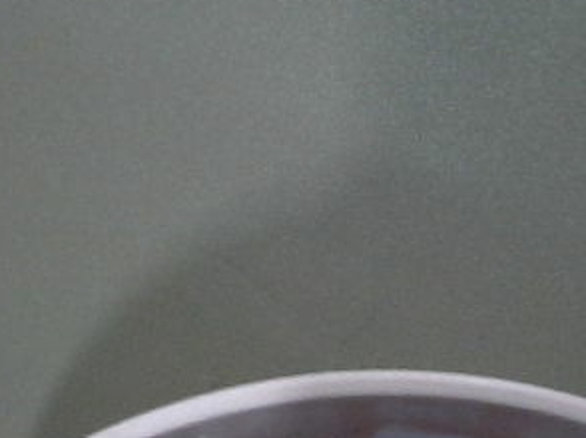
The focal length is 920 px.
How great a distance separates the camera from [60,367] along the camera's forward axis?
230mm

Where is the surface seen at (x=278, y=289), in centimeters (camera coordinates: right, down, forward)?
(-0.4, 1.8, 23.0)

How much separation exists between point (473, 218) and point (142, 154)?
8.5 cm

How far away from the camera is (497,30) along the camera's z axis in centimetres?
23.6

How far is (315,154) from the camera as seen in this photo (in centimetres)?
23.4

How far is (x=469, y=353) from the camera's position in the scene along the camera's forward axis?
0.227 m

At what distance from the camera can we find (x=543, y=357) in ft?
0.742

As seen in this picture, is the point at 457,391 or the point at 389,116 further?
the point at 389,116

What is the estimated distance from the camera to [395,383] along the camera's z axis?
0.130 m

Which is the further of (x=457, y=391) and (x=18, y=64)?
(x=18, y=64)

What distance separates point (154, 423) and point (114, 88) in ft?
0.413

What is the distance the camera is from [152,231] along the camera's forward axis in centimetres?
23.3

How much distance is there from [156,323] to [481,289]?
82 mm

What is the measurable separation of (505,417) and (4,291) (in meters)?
0.140

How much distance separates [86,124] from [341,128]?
0.211ft

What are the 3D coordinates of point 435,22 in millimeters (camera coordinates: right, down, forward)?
(36, -49, 236)

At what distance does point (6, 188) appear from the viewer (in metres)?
0.235

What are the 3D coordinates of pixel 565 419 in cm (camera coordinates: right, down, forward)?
(3.9, 2.9, 13.1)

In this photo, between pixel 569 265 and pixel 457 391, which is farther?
pixel 569 265

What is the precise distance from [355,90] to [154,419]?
0.413 ft

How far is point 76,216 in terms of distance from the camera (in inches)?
9.21
